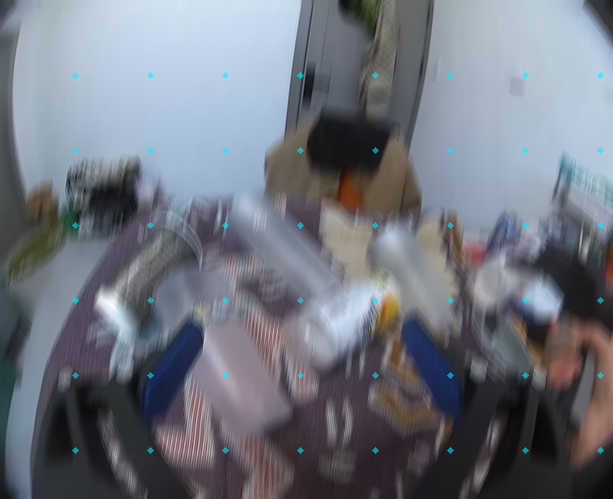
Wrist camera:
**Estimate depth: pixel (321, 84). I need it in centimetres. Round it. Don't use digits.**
one hundred thirty-two centimetres

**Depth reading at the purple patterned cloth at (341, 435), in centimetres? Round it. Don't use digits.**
eighteen centimetres

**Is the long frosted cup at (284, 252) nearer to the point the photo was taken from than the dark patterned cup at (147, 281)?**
nope

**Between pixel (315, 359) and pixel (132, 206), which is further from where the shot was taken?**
pixel (132, 206)

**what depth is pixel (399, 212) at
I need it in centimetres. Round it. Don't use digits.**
eighty-four centimetres

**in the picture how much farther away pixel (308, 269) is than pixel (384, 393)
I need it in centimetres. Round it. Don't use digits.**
seven centimetres

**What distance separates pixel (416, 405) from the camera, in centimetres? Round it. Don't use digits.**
twenty-one centimetres

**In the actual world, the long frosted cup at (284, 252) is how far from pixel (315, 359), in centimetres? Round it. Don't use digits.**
fourteen centimetres

